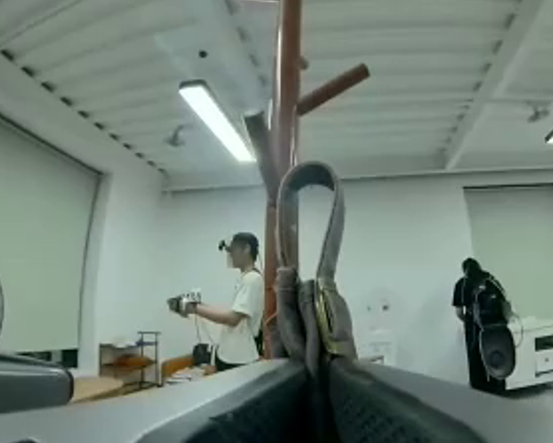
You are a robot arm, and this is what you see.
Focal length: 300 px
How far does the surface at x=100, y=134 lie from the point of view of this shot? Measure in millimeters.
Approximately 3777 mm.
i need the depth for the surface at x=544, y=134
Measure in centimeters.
Approximately 306.8 cm.
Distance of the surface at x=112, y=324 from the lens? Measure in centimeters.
Approximately 407.9 cm.
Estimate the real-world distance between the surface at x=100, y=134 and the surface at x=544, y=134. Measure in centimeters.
Approximately 610.1 cm.
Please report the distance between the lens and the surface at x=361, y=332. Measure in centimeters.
Approximately 412.5 cm.
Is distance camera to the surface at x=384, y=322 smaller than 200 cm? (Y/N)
N.
